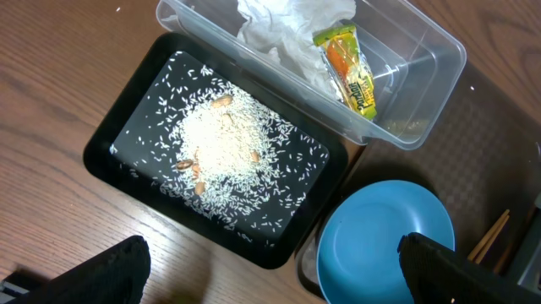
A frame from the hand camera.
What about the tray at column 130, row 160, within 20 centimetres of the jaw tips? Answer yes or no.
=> no
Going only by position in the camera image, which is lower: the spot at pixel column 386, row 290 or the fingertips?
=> the spot at pixel column 386, row 290
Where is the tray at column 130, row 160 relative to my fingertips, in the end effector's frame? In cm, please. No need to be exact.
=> 18 centimetres to the left, then 9 centimetres down, then 23 centimetres forward
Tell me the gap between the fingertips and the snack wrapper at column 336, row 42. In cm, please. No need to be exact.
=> approx. 30 centimetres
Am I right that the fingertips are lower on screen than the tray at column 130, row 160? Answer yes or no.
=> yes
